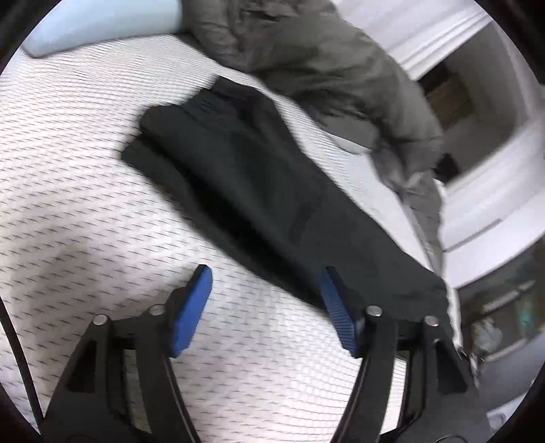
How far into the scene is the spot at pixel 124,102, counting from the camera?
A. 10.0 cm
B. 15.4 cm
B. 15.4 cm
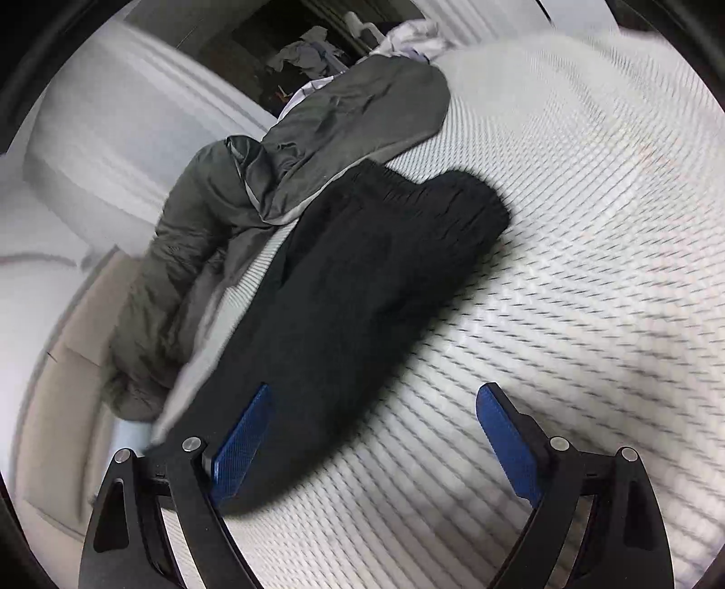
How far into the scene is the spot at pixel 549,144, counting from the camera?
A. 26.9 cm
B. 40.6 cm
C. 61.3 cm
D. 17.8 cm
D. 17.8 cm
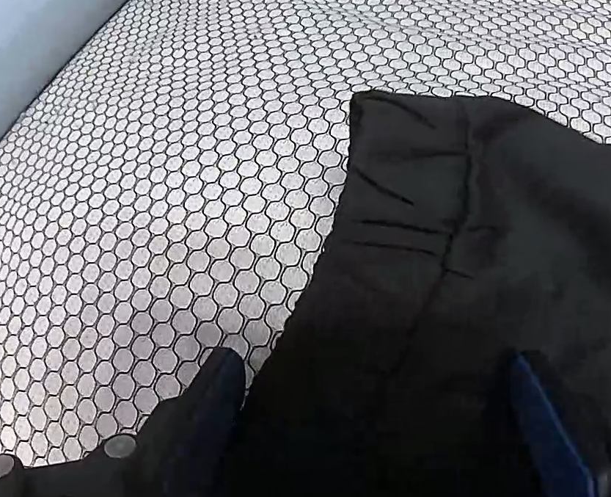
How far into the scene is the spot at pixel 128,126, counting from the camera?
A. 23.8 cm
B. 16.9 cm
A. 23.8 cm
